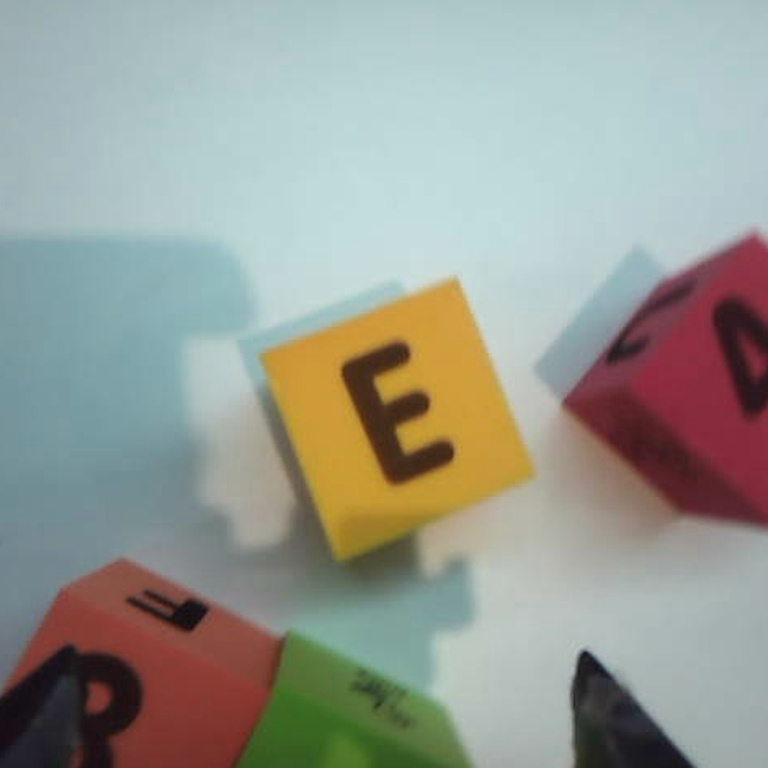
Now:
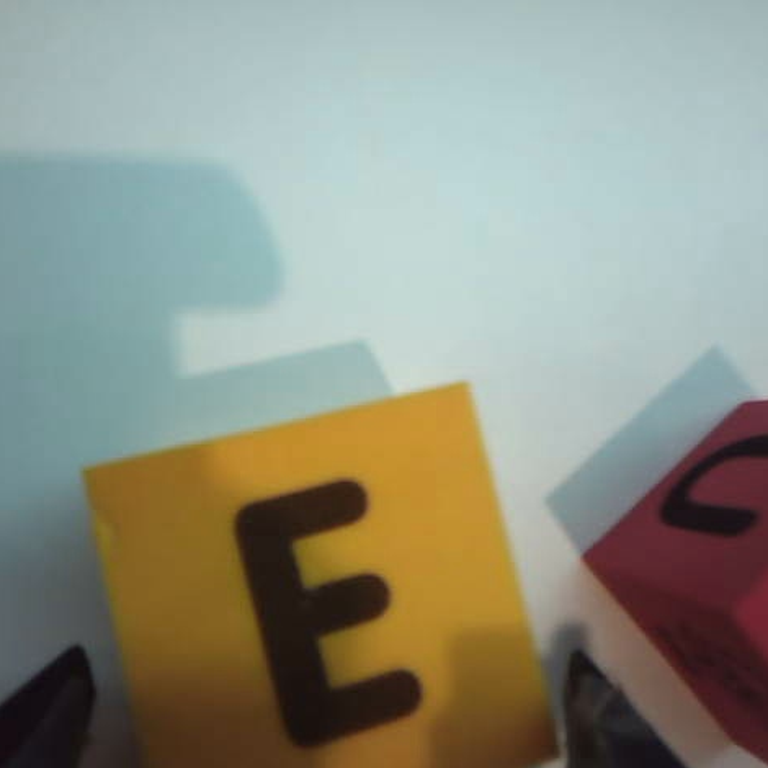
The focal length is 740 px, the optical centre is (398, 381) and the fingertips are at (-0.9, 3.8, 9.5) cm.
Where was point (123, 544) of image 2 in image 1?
[286, 389]
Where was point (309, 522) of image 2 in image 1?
[380, 366]
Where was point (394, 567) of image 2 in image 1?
[430, 387]
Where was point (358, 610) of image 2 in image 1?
[413, 410]
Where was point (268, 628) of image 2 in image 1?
[367, 425]
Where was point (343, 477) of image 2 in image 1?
[395, 339]
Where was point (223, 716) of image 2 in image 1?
[351, 474]
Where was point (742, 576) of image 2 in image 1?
[636, 367]
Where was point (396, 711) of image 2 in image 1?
[441, 461]
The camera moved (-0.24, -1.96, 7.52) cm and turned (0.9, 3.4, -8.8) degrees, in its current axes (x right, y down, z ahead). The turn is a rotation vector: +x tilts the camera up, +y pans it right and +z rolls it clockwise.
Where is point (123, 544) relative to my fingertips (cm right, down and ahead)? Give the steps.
In image 1: (286, 389)
Lens distortion: small
Corrected for the turn = (286, 389) rotated by (-0.9, -3.4, 8.8) degrees = (240, 380)
Disparity in y = 380 - 544 = -164 px
Pixels from centre = 380 - 381 = -1 px
Depth = (focal length * move down - pixels from centre * move ahead) / disparity = (740 * (-1.96) - (-1) * 7.52) / (-164) = (-1450.4 - (-7.52)) / (-164) = -1442.88 / (-164) = 8.8 cm
Right of the camera = (x - centre x) * depth / focal length = (123 - 398) * 8.8 / 740 = -3.3 cm
Down from the camera = (y - centre y) * depth / focal length = (544 - 381) * 8.8 / 740 = 1.9 cm
Offset = (right, down, depth) - fingertips = (-3.3, 1.9, 8.8) - (-0.9, 3.8, 9.5) = (-2.4, -1.9, -0.7) cm
Would closing now pinch that exact spot? no
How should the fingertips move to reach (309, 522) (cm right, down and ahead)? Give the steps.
In image 1: (380, 366)
Lens distortion: small
Corrected for the turn = (380, 366) rotated by (-0.9, -3.4, 8.8) degrees = (338, 372)
Disparity in y = 372 - 522 = -150 px
Pixels from centre = 372 - 381 = -9 px
Depth = (focal length * move down - pixels from centre * move ahead) / disparity = (740 * (-1.96) - (-9) * 7.52) / (-150) = (-1450.4 - (-67.68)) / (-150) = -1382.72 / (-150) = 9.2 cm
Right of the camera = (x - centre x) * depth / focal length = (309 - 398) * 9.2 / 740 = -1.1 cm
Down from the camera = (y - centre y) * depth / focal length = (522 - 381) * 9.2 / 740 = 1.8 cm
Offset = (right, down, depth) - fingertips = (-1.1, 1.8, 9.2) - (-0.9, 3.8, 9.5) = (-0.2, -2.0, -0.3) cm
Would closing now pinch that exact spot? no
